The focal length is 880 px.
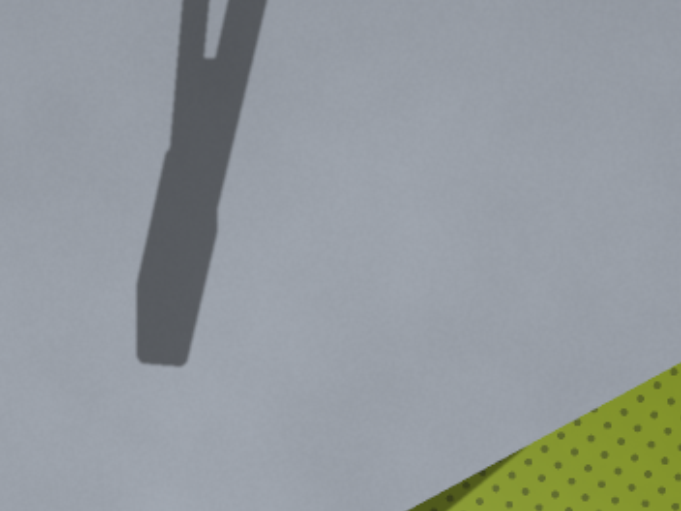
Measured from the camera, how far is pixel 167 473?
150mm

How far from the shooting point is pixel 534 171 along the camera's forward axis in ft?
0.476

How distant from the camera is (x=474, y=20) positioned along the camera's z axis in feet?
0.480

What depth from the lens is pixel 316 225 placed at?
148mm

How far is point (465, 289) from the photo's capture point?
0.478 feet

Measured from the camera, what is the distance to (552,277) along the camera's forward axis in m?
0.144

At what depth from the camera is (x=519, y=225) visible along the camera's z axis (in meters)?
0.145

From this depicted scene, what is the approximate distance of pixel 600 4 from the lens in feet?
0.474

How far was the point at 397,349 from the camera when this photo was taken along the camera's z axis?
0.481 ft
